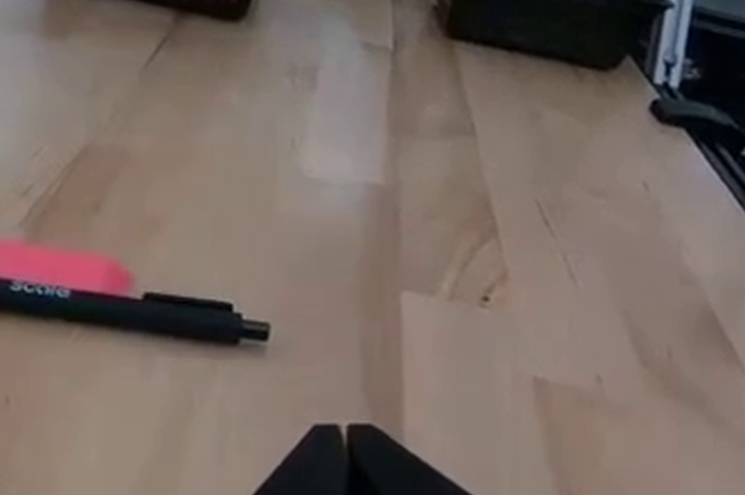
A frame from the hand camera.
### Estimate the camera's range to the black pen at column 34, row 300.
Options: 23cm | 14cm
23cm

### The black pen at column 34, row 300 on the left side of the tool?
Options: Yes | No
Yes

